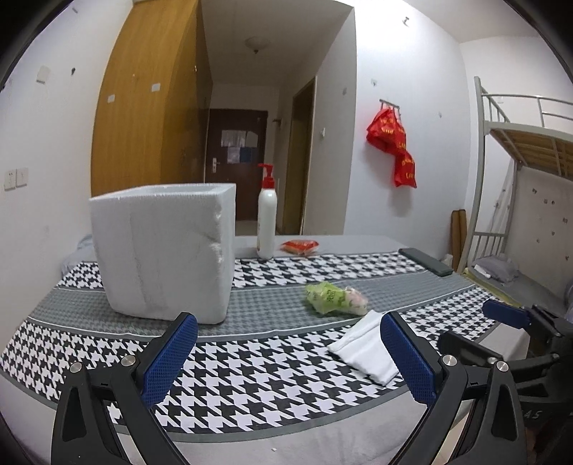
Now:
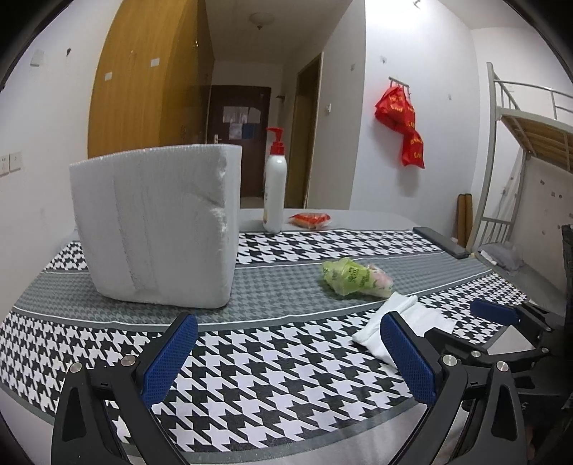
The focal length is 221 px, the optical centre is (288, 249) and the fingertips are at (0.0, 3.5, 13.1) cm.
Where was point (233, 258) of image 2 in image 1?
[229, 282]
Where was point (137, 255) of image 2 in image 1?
[149, 279]
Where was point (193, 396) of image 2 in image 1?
[195, 391]
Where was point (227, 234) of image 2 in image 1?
[224, 263]
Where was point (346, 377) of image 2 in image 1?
[320, 379]
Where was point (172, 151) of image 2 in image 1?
[178, 197]
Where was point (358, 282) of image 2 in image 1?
[336, 302]
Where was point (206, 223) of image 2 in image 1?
[206, 255]
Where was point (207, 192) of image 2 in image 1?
[207, 231]
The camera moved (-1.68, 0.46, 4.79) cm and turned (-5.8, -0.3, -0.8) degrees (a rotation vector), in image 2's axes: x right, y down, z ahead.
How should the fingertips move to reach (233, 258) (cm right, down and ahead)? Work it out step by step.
In image 1: (229, 282)
Lens distortion: small
Corrected for the turn = (229, 282) rotated by (5.8, 0.3, 0.8) degrees = (231, 259)
Shift in x = 231 - 233 = -2 px, too small to triangulate
Estimated depth ≈ 26.6 cm
Right of the camera = (x - centre x) · depth / focal length = (233 - 288) · 26.6 / 221 = -6.6 cm
Down from the camera = (y - centre y) · depth / focal length = (258 - 249) · 26.6 / 221 = 1.1 cm
Offset = (right, down, depth) - fingertips = (-6.6, 1.1, 26.6) - (0.0, 3.5, 13.1) = (-6.6, -2.4, 13.5) cm
If I closed now, would that point be between the fingertips? no
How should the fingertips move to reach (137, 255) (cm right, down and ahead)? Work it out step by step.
In image 1: (149, 279)
Lens distortion: too large to triangulate
Estimated depth ≈ 17.8 cm
Right of the camera ≈ -14.6 cm
Down from the camera ≈ 0.6 cm
Offset = (right, down, depth) - fingertips = (-14.6, 0.6, 17.8) - (0.0, 3.5, 13.1) = (-14.6, -2.9, 4.7) cm
If I closed now, would that point be between the fingertips? no
